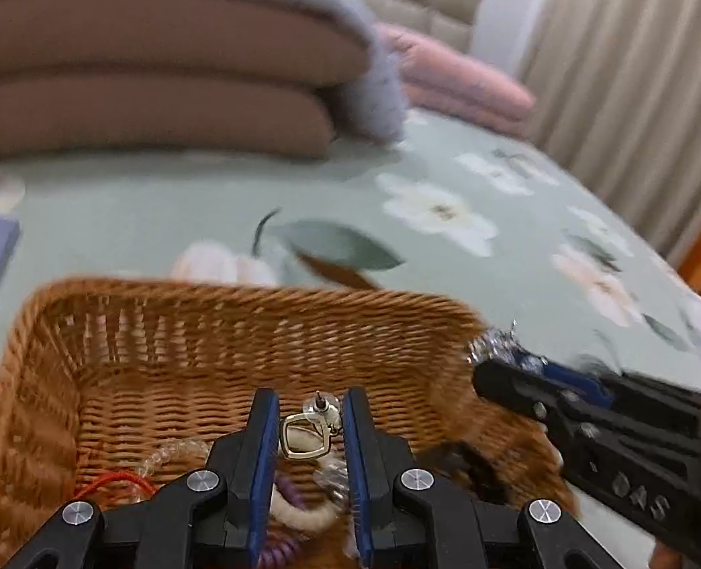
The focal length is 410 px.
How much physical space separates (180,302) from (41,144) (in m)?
0.354

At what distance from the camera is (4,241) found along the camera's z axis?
256 millimetres

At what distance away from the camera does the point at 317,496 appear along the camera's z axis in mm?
188

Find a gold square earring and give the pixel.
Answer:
[302,435]

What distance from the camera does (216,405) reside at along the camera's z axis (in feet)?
0.743

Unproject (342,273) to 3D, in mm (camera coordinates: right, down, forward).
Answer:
(-8, -10, 395)

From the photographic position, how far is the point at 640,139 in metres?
1.433

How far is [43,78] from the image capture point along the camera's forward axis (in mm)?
334

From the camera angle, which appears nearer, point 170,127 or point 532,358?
point 532,358

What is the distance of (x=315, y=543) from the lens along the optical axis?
179 millimetres

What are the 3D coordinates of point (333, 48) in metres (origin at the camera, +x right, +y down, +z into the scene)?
(-0.018, -0.331, 0.515)

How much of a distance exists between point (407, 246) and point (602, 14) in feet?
6.531

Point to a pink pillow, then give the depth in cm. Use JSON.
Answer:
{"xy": [456, 76], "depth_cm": 117.7}

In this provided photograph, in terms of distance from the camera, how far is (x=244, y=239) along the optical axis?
38.6 cm

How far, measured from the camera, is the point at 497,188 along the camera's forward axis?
2.650 feet

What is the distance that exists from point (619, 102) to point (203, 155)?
188.0cm

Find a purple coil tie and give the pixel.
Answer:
[278, 556]

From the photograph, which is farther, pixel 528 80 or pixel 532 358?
pixel 528 80

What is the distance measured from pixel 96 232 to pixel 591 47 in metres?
2.198

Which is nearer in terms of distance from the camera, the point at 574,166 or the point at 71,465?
the point at 71,465

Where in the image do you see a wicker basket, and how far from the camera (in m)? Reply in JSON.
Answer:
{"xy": [135, 331], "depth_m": 0.212}
